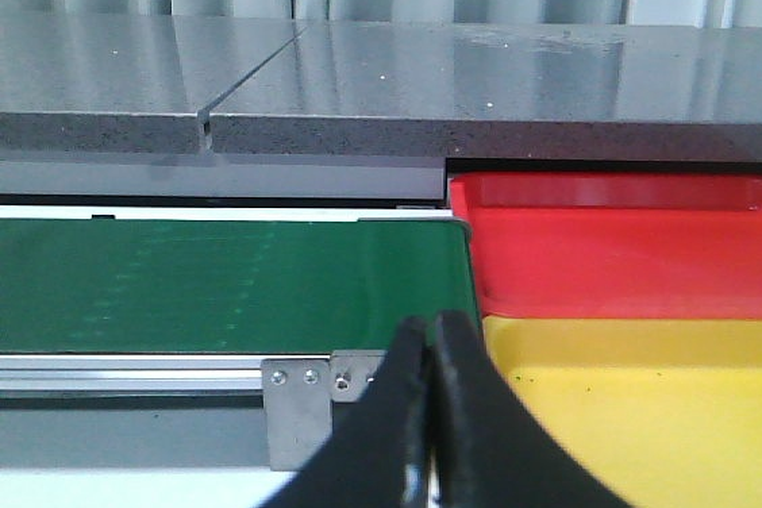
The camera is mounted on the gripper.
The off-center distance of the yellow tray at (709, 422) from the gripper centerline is 0.154m to the right.
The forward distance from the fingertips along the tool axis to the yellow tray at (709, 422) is 0.211m.
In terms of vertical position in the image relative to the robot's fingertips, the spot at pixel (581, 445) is further down.
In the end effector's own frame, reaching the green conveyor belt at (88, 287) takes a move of 0.196m to the left, 0.116m down and 0.235m forward.
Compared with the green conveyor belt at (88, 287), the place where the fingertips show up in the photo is lower.
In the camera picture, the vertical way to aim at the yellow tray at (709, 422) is down.
